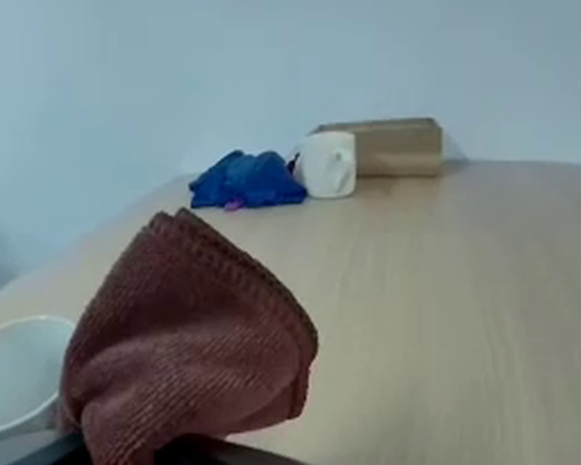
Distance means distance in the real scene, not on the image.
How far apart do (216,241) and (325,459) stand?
16.1cm

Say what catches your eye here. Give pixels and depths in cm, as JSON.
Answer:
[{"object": "tan box", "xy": [384, 146], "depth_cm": 63.3}, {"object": "cloth", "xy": [187, 334], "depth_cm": 9.4}]

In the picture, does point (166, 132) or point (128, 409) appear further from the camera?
point (166, 132)

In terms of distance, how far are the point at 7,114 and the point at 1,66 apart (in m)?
0.18

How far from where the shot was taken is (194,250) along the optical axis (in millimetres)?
97

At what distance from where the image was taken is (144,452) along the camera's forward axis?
0.07m

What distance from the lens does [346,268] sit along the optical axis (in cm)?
38.8

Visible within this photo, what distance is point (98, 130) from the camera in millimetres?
872

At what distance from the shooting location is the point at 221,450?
0.276ft

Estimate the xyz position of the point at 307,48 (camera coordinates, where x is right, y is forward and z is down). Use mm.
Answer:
(56, 704, -368)

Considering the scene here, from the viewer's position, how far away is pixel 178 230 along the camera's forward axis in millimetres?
96

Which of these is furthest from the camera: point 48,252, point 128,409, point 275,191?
point 48,252

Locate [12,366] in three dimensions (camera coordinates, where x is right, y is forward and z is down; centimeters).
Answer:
(-14.7, 13.7, 7.7)

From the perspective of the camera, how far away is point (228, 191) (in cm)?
59.8

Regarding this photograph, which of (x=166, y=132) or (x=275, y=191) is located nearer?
(x=275, y=191)

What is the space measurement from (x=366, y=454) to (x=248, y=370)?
0.14 meters

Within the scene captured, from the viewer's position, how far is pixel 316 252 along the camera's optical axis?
42.5 centimetres

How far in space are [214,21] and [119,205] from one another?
1.974ft
